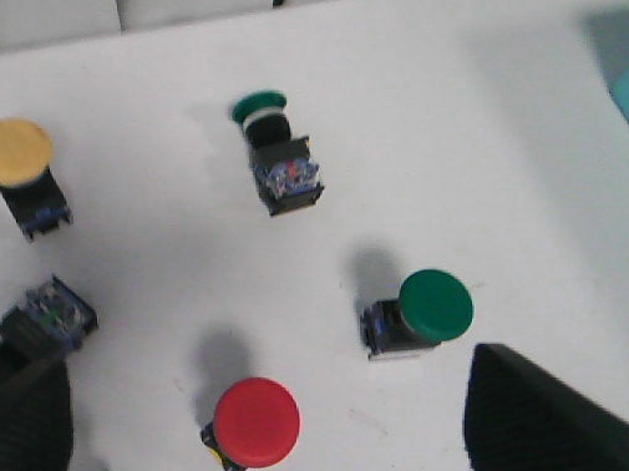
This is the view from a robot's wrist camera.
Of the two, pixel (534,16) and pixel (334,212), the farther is pixel (534,16).
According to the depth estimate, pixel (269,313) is 372 mm from the camera.
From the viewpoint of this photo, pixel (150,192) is 389 mm away.
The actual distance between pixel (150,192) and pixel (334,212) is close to 121 mm.
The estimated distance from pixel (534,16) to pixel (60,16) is 371 mm.
